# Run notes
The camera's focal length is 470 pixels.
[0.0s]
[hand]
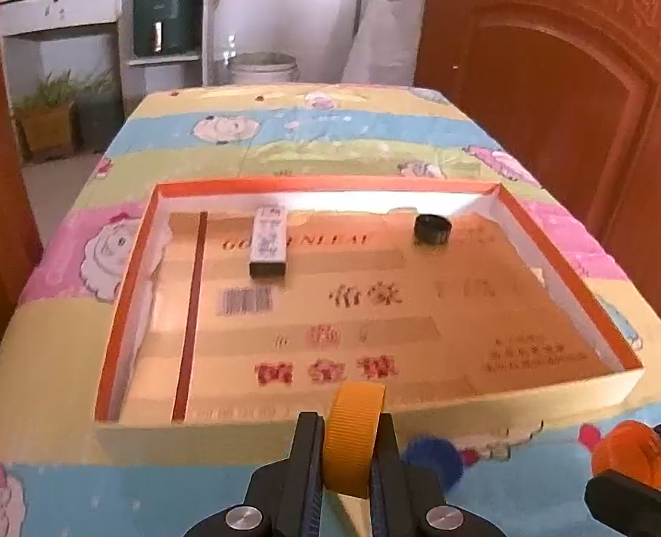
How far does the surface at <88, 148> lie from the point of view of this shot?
1735 mm.

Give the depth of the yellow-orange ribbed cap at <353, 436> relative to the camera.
102 mm.

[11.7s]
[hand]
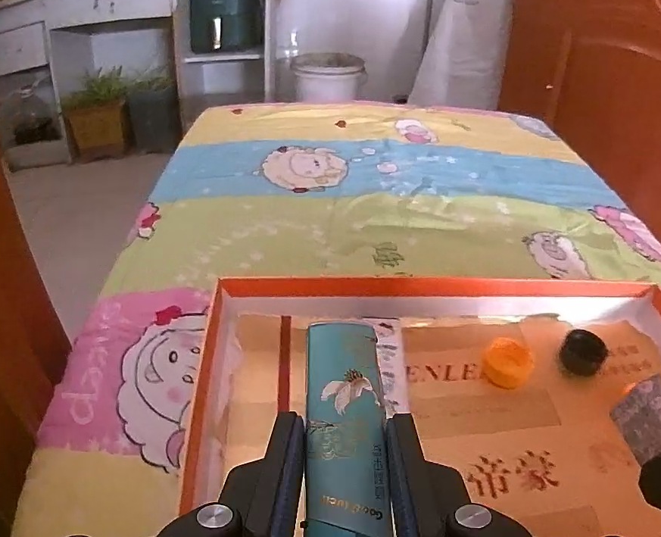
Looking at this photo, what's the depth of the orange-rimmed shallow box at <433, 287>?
276 mm.

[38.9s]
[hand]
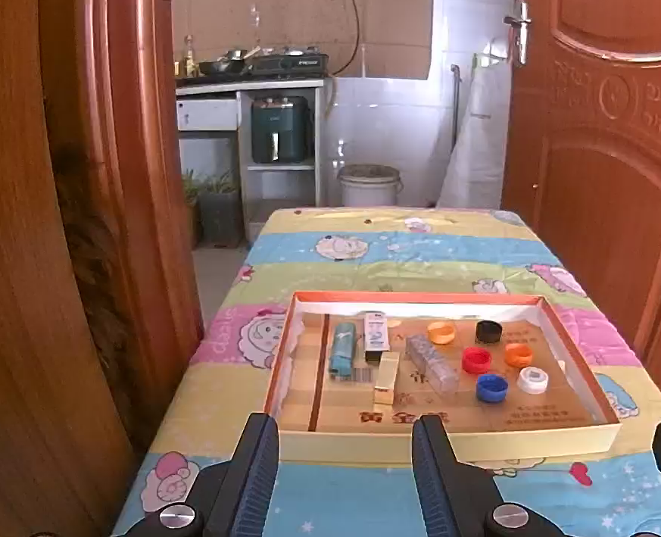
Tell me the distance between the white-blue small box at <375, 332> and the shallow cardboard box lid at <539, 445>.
219 mm.

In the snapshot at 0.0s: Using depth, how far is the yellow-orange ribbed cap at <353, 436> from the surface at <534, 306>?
254 mm.

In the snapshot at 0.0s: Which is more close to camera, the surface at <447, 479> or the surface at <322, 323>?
The surface at <447, 479>.

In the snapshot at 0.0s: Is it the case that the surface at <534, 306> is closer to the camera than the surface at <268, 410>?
Nope.

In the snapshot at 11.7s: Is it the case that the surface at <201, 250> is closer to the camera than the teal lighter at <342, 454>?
Nope.

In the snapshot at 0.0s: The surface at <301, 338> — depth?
273 mm.

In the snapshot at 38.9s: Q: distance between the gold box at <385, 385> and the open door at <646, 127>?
742 mm.

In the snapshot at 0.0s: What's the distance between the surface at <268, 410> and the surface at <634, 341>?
274 mm.

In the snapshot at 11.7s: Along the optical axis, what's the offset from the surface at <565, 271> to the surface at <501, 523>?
-268 mm.

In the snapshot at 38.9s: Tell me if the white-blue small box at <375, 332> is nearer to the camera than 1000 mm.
Yep.

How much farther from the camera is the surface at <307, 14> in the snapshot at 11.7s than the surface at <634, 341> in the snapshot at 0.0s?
1555 mm.

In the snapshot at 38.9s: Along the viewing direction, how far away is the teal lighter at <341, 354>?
463 mm.

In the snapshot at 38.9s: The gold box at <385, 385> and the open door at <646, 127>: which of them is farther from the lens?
The open door.

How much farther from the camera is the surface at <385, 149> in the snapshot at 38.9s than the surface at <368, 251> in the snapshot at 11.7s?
2021 mm.

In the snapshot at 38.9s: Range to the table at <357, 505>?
311 mm.

